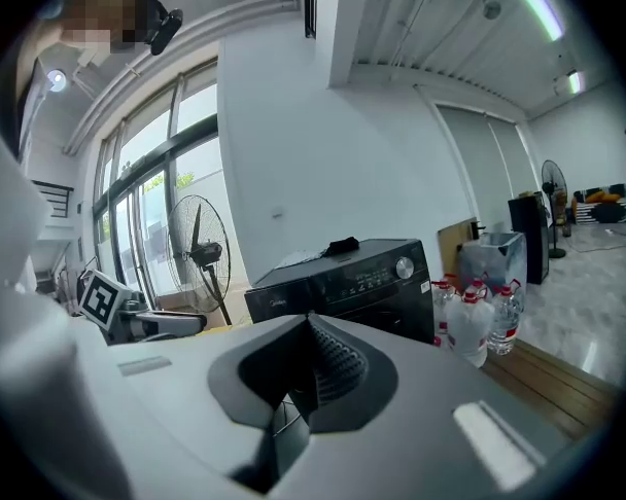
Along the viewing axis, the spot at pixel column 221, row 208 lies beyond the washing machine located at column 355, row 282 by 104.4 cm.
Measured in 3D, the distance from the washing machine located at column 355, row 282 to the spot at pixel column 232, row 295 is 133.4 cm.
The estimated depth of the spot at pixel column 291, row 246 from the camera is 122.1 cm.
